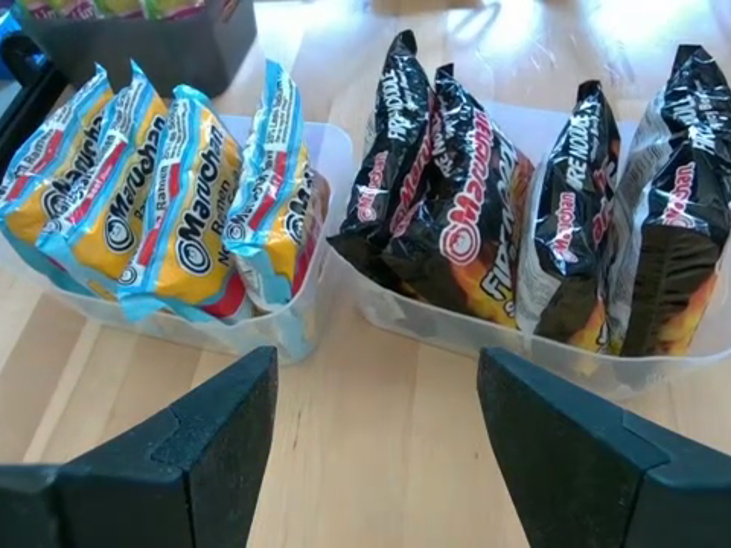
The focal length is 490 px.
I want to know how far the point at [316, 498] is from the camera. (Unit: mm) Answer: 264mm.
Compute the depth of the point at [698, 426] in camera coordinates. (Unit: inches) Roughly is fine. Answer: 11in.
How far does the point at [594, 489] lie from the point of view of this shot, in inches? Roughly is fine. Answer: 3in.
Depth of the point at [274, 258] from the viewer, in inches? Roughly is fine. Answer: 9in.
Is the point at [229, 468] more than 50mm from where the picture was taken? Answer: Yes.
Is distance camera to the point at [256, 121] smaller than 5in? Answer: No.
